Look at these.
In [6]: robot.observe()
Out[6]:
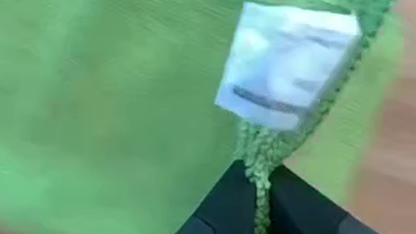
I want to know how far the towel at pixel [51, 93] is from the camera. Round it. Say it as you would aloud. Twenty-three centimetres
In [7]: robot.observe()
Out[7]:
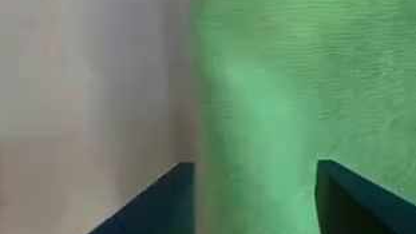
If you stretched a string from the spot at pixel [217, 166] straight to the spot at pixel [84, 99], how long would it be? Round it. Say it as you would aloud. Six centimetres
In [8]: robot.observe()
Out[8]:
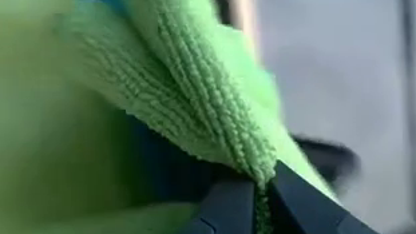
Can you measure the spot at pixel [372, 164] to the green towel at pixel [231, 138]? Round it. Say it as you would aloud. One hundred seventy-nine centimetres
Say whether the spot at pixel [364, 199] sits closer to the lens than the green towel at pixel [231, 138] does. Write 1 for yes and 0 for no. 0
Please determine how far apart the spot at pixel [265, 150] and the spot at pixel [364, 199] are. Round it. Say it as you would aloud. One hundred seventy-nine centimetres
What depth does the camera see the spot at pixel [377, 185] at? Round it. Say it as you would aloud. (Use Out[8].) One hundred seventy-seven centimetres
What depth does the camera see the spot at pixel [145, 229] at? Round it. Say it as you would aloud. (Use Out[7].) Seven centimetres
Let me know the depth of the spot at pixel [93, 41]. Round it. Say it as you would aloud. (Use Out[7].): Sixteen centimetres
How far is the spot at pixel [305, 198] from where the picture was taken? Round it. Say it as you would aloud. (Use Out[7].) Fifteen centimetres
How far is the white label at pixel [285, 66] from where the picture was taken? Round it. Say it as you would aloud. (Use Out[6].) Nine centimetres
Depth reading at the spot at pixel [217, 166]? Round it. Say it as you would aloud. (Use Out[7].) Fifteen centimetres
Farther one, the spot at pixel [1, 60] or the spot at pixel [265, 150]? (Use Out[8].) The spot at pixel [1, 60]
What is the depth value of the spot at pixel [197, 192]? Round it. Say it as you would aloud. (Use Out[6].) Twenty-three centimetres
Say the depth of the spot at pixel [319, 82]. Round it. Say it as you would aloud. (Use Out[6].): Nine centimetres
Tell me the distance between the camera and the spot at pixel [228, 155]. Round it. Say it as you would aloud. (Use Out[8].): Nine centimetres
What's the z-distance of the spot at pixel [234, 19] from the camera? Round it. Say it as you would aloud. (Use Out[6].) Twenty-two centimetres
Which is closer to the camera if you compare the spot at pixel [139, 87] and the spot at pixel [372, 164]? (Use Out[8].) The spot at pixel [139, 87]
